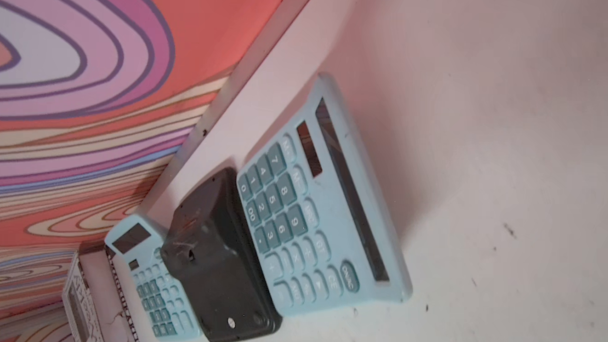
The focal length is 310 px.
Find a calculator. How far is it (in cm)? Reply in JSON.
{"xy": [133, 237], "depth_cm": 36.0}
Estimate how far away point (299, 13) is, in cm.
24.0
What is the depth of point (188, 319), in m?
0.344
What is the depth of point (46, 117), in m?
0.267
